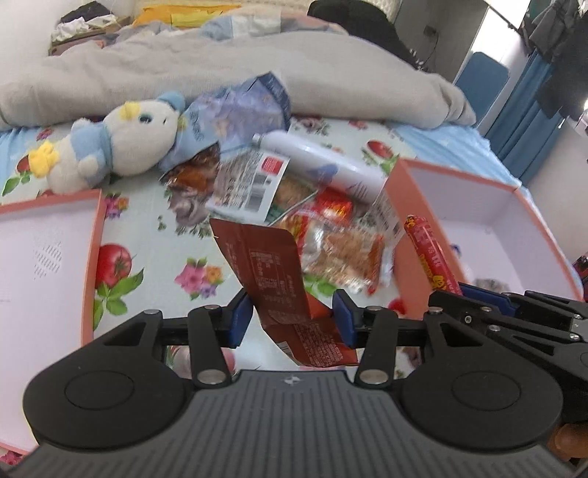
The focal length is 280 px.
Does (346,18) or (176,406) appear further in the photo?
(346,18)

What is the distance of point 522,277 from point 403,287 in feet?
1.083

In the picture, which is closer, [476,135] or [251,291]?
[251,291]

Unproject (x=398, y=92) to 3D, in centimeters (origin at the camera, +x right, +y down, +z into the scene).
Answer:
(29.3, -38.8, 66.2)

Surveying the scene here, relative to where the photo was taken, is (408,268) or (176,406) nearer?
(176,406)

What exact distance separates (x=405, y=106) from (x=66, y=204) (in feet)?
2.620

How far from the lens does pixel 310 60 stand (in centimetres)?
66.0

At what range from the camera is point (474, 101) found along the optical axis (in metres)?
1.406

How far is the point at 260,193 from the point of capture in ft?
1.204

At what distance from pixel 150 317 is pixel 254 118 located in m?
0.421

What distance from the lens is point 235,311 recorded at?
107mm

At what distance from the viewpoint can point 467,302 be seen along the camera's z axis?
14.2 cm

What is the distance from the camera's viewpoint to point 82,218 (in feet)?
1.006

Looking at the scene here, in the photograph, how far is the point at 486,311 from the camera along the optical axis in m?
0.127

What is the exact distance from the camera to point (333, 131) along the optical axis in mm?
590

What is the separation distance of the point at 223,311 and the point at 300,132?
1.685 feet

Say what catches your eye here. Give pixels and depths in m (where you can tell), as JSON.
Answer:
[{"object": "grey duvet", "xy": [221, 73], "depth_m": 0.511}, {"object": "flowered bedsheet", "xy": [154, 235], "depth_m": 0.329}, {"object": "white bottle", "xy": [323, 165], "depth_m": 0.427}, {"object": "dark red-brown snack pouch", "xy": [265, 265]}]

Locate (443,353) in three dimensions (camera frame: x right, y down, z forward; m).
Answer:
(0.044, 0.036, 0.065)
